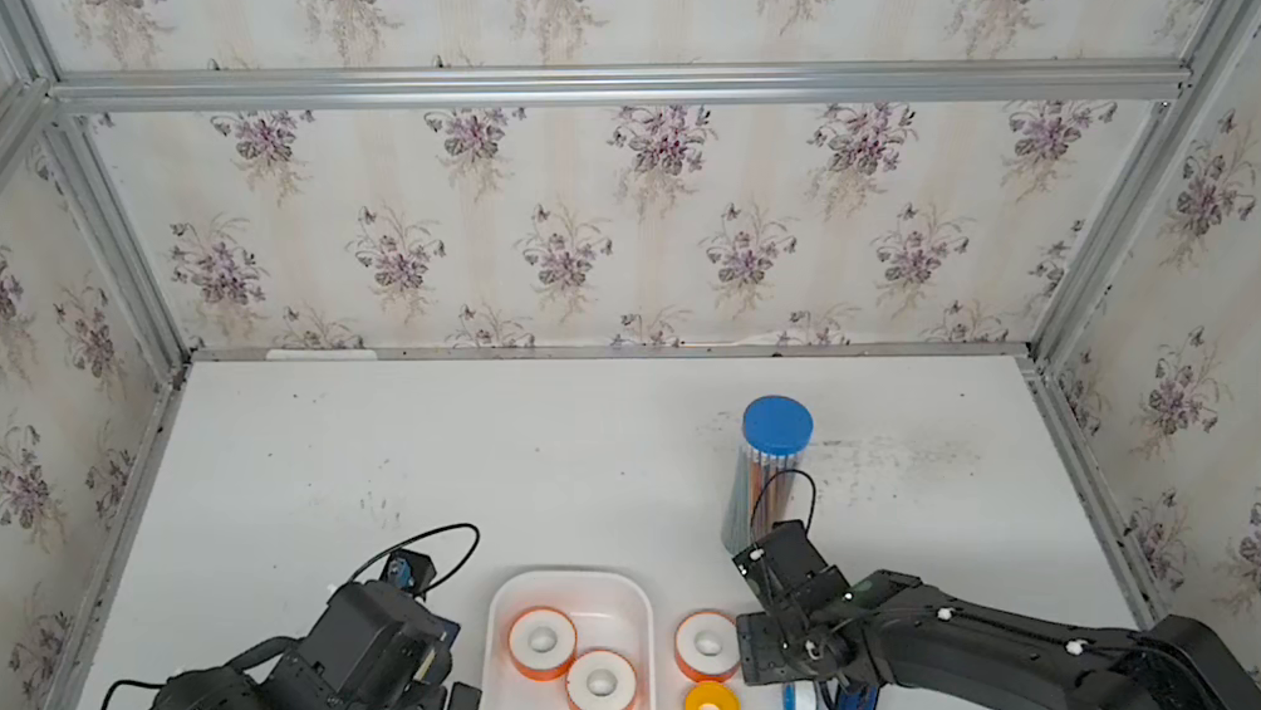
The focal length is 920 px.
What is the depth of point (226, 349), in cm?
125.7
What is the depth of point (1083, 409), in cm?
121.8
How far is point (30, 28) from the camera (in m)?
0.90
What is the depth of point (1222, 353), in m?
0.99
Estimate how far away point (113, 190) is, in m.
1.06
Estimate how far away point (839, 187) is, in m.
1.10
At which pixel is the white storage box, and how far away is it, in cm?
(567, 691), 90.1 cm
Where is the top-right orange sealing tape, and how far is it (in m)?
(600, 685), 0.926 m
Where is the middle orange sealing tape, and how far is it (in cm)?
(543, 641), 95.0 cm
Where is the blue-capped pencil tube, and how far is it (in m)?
(776, 429), 0.904 m
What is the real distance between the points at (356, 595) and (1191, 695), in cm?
47.3
